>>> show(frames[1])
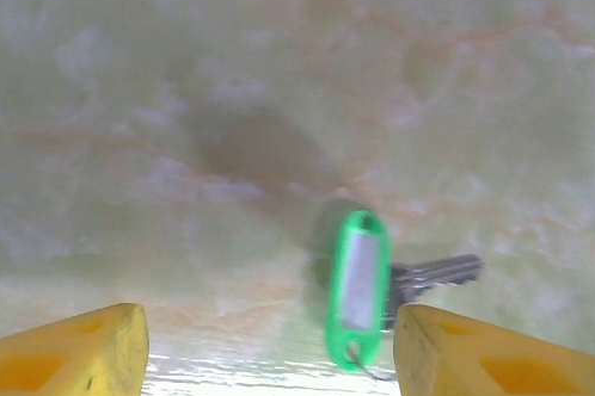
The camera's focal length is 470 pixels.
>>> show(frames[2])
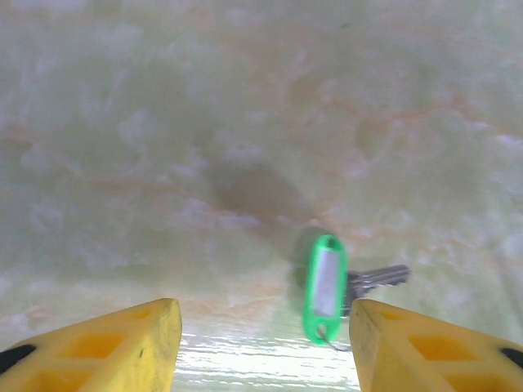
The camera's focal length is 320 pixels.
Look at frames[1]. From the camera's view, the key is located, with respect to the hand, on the right.
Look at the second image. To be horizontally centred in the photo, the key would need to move left.
